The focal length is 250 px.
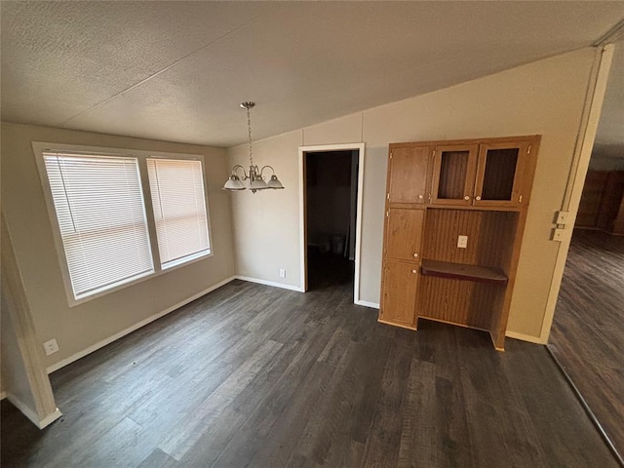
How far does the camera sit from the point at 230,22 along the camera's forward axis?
123cm

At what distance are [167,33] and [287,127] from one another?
2.13 m

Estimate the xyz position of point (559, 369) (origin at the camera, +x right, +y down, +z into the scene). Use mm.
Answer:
(2257, 1233, 2312)

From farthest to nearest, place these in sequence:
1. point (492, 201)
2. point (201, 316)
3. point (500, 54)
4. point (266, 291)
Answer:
point (266, 291) → point (201, 316) → point (492, 201) → point (500, 54)

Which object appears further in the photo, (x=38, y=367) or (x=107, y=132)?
(x=107, y=132)

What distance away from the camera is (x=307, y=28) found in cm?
136

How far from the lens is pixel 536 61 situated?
2.28 meters

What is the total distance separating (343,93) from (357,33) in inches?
37.1

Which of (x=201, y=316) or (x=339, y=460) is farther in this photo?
(x=201, y=316)

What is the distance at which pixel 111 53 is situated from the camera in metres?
1.33

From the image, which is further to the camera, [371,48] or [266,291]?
[266,291]

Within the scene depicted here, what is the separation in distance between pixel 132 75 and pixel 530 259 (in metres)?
3.72

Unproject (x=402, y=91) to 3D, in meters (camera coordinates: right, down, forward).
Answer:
(0.91, -1.45, 2.57)

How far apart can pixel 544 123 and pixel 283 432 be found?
3.43 metres

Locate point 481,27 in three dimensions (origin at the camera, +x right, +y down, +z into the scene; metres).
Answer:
(1.04, -1.26, 1.55)

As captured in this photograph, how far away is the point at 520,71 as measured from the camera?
7.72 ft

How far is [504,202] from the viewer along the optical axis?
235cm

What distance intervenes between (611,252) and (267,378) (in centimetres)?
755

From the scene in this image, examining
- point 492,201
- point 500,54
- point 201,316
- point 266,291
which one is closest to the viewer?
point 500,54

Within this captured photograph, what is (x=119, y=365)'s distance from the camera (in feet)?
8.00

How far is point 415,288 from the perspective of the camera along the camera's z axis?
2.86 m

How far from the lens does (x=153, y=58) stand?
1.43m

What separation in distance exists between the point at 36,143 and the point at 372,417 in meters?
3.49
